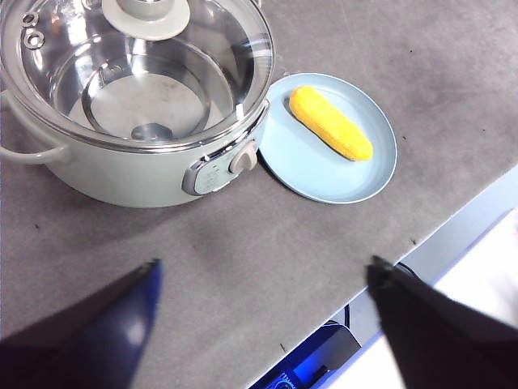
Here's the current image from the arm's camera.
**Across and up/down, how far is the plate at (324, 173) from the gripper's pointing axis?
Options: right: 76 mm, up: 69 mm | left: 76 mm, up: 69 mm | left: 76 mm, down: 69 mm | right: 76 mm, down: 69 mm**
right: 76 mm, down: 69 mm

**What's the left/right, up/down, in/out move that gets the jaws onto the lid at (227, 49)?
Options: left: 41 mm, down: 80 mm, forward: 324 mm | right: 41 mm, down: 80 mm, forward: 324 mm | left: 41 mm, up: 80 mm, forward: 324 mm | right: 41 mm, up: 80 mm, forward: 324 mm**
left: 41 mm, up: 80 mm, forward: 324 mm

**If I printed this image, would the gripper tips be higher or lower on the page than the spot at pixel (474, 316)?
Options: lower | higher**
higher

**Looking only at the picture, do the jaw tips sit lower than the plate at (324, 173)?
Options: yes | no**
yes

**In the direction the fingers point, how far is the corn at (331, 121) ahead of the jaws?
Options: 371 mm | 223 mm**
371 mm

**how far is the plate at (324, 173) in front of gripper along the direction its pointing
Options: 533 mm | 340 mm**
340 mm

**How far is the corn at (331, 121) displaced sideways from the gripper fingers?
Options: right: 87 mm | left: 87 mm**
right: 87 mm

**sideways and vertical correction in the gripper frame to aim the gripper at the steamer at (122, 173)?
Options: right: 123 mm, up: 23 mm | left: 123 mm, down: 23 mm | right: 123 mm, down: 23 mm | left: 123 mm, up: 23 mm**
left: 123 mm, down: 23 mm

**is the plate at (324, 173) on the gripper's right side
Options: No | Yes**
Yes

